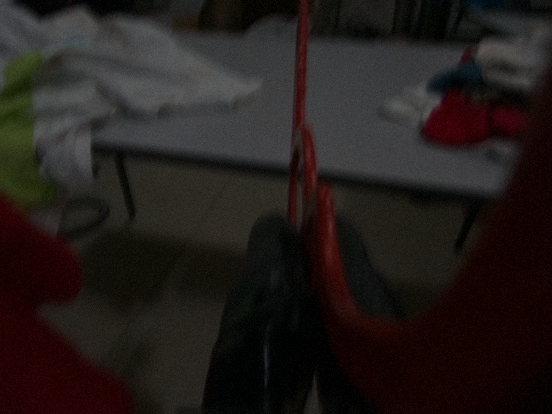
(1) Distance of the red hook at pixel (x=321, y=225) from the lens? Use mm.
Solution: about 67 mm
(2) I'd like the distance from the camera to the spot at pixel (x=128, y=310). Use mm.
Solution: about 1043 mm
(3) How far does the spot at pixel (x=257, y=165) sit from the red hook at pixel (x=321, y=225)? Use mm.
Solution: about 313 mm
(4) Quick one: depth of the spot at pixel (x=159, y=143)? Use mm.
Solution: about 404 mm
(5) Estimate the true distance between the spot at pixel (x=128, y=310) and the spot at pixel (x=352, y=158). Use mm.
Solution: about 916 mm
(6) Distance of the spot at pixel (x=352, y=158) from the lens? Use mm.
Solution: about 389 mm
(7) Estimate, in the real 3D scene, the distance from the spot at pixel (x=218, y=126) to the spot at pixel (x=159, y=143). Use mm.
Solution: about 83 mm
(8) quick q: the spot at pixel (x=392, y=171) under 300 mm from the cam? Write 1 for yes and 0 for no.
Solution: 0
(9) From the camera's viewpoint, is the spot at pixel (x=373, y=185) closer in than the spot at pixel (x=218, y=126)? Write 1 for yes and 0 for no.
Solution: 1
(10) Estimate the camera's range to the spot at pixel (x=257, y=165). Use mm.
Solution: about 376 mm
